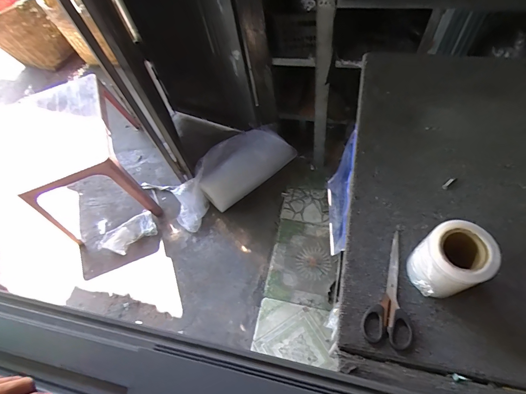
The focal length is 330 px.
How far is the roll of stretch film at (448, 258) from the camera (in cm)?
44.1
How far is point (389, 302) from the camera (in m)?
0.482
